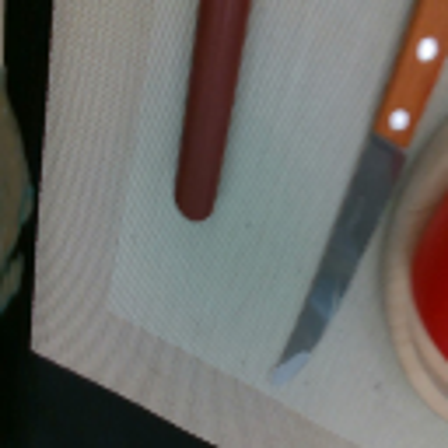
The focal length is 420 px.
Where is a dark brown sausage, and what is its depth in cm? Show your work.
Pixel: (222, 22)
Edges: (187, 104), (228, 111)
Apparent span = √((228 − 187)² + (111 − 104)²) = 42 px
True span ≈ 1.9 cm
Depth = focal length × true span ÷ apparent span = 420 × 1.9 ÷ 42 = 19.0 cm
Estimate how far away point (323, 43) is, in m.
0.186
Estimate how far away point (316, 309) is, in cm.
23.0
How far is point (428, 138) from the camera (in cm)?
19.3
